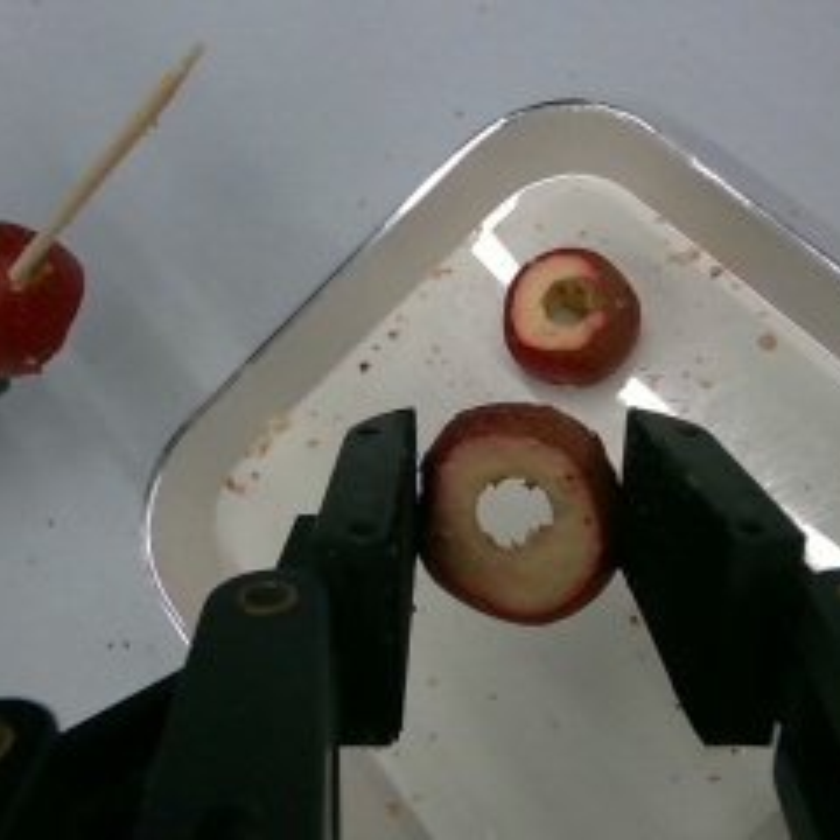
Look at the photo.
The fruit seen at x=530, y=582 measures 2 centimeters across.
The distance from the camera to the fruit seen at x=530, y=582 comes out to 8 centimeters.
